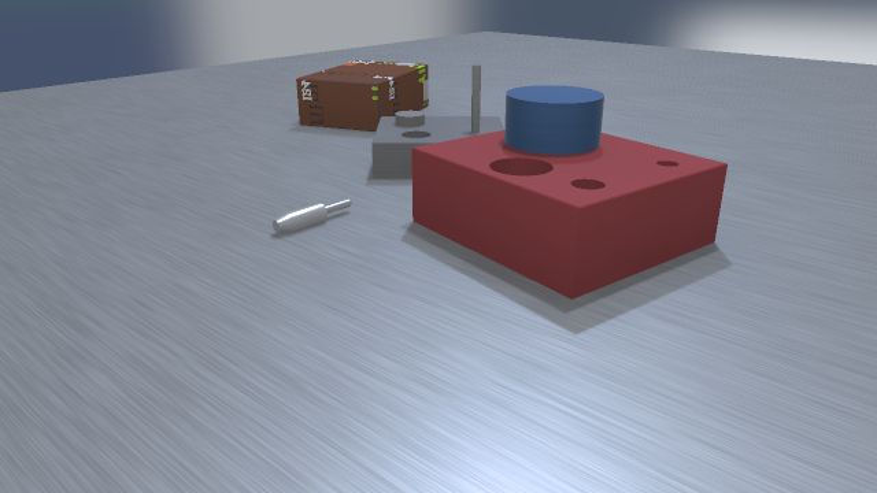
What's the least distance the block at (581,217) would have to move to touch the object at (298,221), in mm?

34 mm

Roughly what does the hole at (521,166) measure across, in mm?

27 mm

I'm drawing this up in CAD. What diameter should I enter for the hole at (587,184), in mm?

13 mm

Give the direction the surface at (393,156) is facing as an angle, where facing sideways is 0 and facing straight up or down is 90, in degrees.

0°

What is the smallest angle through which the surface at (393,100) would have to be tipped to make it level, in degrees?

90°

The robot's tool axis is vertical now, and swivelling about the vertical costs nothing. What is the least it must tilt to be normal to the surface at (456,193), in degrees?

90°

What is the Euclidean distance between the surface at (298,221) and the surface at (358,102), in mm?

202 mm

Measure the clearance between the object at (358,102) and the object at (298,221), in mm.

166 mm

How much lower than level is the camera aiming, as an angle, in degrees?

23°

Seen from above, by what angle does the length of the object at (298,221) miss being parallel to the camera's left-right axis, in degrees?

48°

